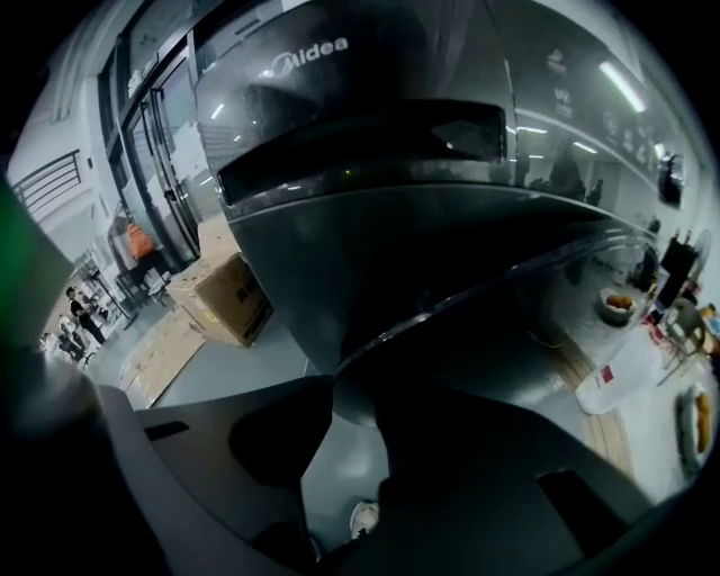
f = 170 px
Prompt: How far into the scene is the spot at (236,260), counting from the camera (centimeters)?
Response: Roughly 84 cm from the viewpoint.

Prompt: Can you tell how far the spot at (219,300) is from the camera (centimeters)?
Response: About 75 cm from the camera.

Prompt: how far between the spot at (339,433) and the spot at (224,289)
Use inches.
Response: My estimate is 35 in.

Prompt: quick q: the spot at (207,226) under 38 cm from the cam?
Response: No

